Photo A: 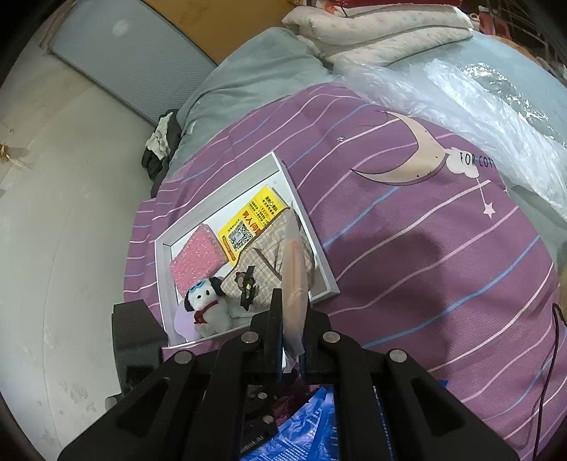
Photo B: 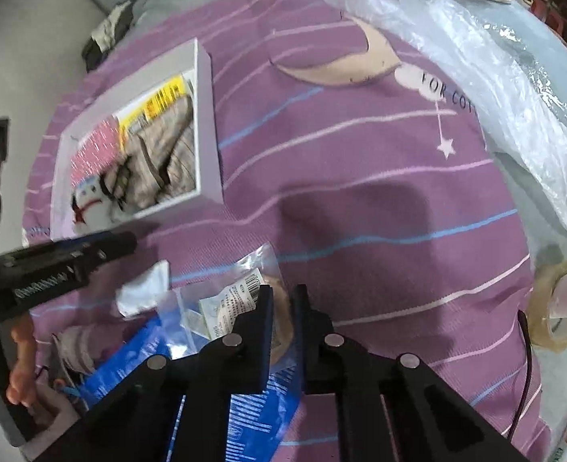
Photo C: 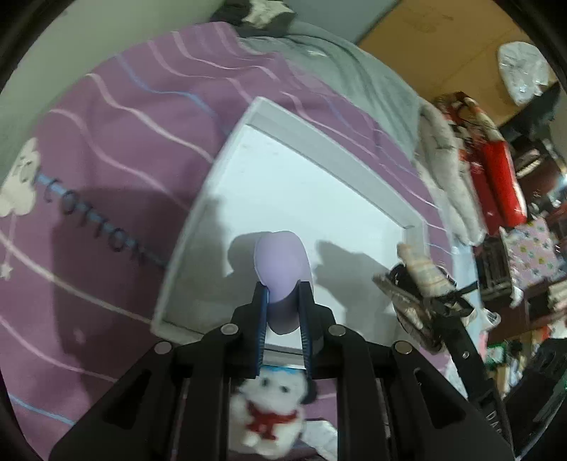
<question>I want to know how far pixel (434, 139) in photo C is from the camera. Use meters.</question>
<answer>0.544</answer>
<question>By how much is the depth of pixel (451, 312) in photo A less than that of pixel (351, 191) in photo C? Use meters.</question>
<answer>0.113</answer>
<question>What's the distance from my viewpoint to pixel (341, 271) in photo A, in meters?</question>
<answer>0.217</answer>
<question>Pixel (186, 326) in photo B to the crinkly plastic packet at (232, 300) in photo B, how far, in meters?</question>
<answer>0.034</answer>
